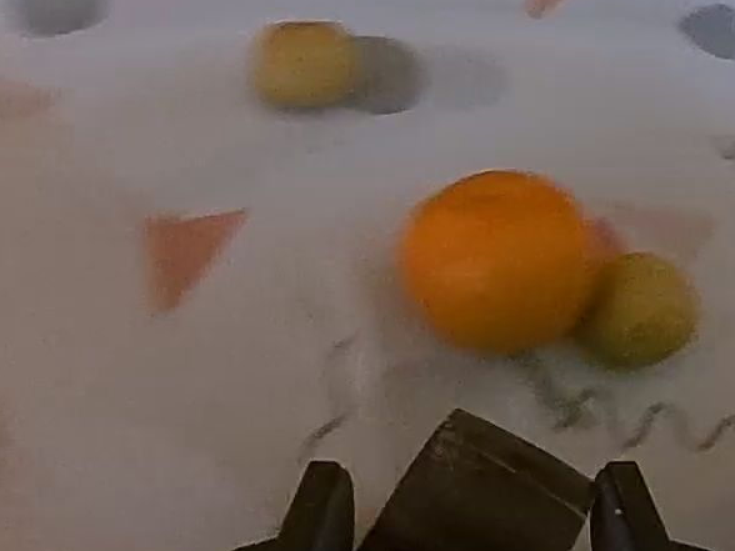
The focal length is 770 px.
the orange at x=499, y=256 how wide
Tell me briefly. Answer: Something like 0.039 m.
